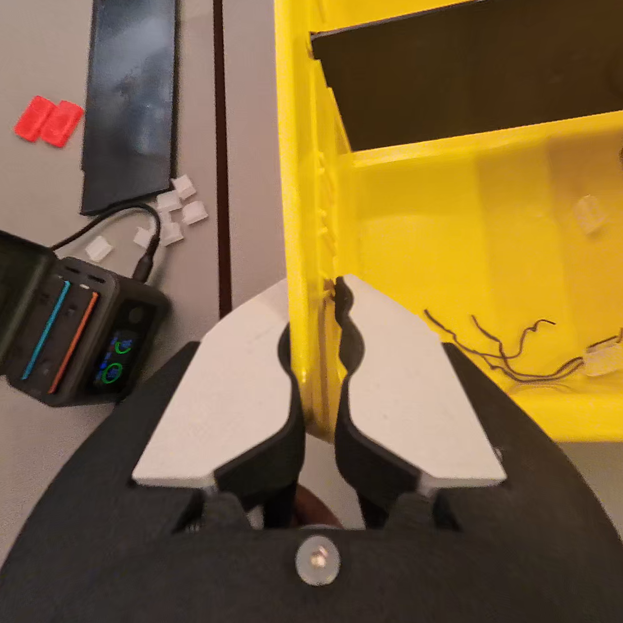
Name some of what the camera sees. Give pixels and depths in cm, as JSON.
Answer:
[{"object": "black divider", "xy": [520, 76], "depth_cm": 15.5}, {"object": "flat black panel", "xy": [131, 86], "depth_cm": 28.0}, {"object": "yellow bin", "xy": [590, 414], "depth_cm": 12.1}]

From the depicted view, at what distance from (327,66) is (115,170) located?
0.623ft

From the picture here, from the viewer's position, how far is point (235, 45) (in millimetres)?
253

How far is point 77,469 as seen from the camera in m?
0.066

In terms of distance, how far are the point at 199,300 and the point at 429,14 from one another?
0.611 feet

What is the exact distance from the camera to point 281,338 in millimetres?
96

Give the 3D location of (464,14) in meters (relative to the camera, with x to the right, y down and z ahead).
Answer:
(0.056, -0.109, 0.130)

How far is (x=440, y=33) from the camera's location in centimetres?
13.7

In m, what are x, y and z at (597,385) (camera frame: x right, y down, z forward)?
(0.128, 0.033, 0.160)

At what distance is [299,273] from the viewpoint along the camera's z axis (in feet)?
0.351

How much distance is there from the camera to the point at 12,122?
1.007 feet

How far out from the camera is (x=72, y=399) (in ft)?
0.630

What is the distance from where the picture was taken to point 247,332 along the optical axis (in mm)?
97

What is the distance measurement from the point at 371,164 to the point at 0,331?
0.742 feet

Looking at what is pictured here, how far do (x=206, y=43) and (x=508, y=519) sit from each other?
0.341 metres
